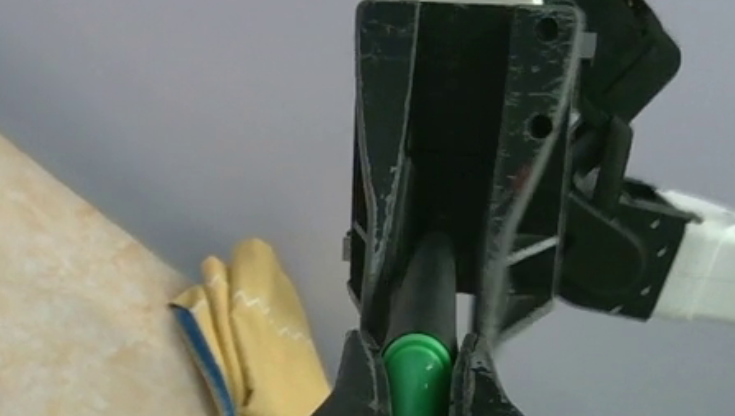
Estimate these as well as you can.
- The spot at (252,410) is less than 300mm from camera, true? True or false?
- false
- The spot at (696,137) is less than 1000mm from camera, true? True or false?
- true
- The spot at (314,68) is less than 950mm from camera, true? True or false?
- true
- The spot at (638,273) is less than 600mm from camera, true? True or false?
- true
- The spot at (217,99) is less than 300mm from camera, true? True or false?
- false
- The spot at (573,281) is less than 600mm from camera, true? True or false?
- true
